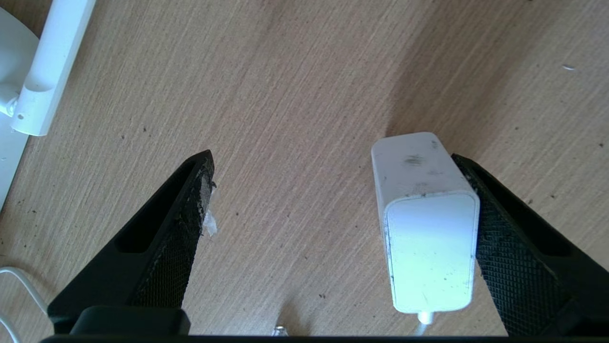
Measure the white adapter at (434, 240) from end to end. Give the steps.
Actual size ≈ 6.8 cm
Edge pixels: (417, 132), (445, 310)
Size in pixels = √((445 − 417)² + (310 − 132)²) = 180 px
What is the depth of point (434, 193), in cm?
9.3
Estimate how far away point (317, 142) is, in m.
0.15
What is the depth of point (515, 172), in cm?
14.2
